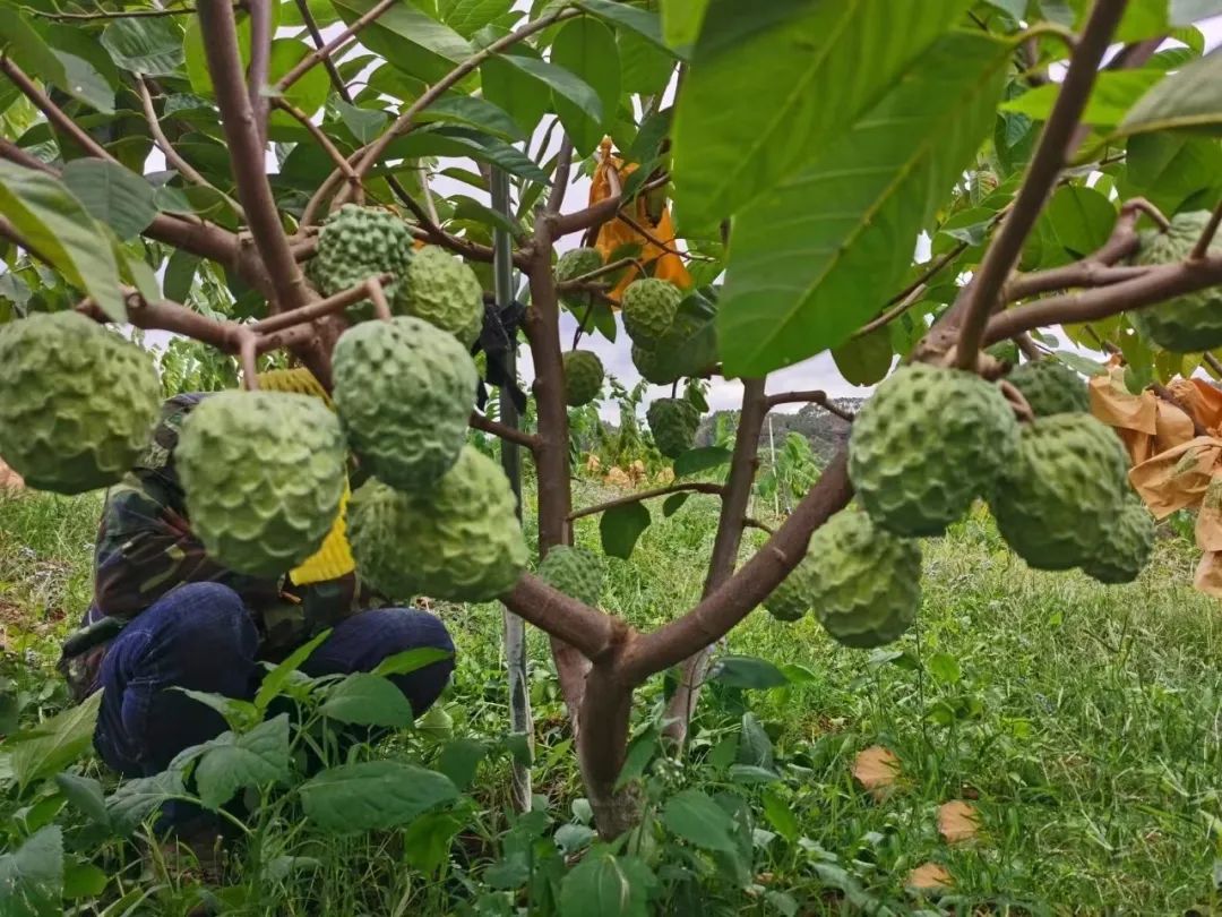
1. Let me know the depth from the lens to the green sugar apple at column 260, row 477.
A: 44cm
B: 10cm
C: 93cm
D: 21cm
C
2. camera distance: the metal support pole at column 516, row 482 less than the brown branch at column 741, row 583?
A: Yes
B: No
B
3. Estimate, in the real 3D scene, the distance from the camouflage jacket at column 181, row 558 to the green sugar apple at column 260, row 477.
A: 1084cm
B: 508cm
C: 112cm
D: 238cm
C
